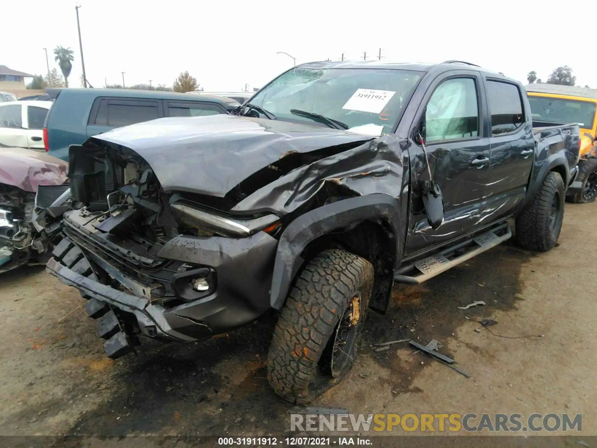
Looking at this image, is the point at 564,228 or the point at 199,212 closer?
the point at 199,212

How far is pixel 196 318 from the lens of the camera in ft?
6.63

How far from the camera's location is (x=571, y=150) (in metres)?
5.22

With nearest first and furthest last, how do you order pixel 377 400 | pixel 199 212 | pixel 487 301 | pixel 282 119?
pixel 199 212
pixel 377 400
pixel 282 119
pixel 487 301

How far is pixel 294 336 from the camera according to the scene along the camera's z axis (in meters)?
2.22

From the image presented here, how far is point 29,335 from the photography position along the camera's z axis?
3.09 meters

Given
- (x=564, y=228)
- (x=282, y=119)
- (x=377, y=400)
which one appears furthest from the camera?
(x=564, y=228)

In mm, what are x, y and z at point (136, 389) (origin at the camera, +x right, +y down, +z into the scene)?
(-965, 987, 2521)

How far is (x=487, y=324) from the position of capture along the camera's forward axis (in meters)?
3.51

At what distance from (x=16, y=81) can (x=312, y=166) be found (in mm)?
97878

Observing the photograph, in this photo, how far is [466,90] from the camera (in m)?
3.48

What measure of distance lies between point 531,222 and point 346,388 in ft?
11.2

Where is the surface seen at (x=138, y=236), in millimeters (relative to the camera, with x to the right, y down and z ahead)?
(-961, 76, 2537)

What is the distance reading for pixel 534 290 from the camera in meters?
4.18

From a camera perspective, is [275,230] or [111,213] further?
[111,213]

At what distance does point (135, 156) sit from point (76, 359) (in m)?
1.42

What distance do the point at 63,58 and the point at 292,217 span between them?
8851 centimetres

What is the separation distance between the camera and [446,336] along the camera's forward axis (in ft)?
10.9

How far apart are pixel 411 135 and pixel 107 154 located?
2.03m

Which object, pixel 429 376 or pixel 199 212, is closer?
pixel 199 212

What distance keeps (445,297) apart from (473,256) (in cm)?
48

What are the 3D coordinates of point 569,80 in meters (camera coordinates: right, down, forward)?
(32.67, -17.26, 50.91)

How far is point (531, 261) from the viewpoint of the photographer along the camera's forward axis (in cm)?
493
